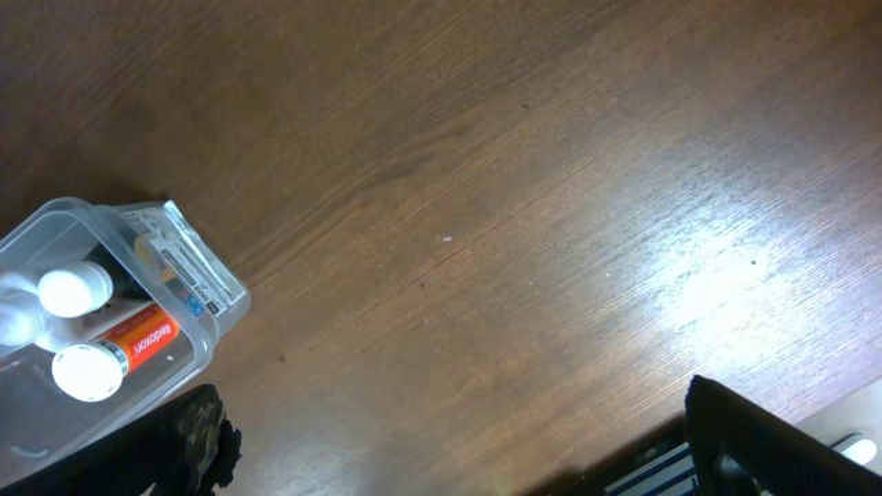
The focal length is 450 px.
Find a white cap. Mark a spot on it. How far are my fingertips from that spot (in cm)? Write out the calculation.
Where the fingertips would meet: pixel (436, 410), depth ≈ 9.5 cm
White cap: pixel (75, 288), depth ≈ 25.2 cm
Ahead = object depth − fingertip depth = 25.2 − 9.5 = 15.7 cm
Right of the fingertips ≈ -20.6 cm
Down from the fingertips ≈ -1.1 cm
Straight-line distance = √(ahead² + right² + down²) = √(15.7² + (-20.6)² + (-1.1)²) = 25.9 cm
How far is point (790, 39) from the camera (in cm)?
32.1
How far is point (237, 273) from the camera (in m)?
0.370
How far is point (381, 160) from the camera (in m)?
0.346
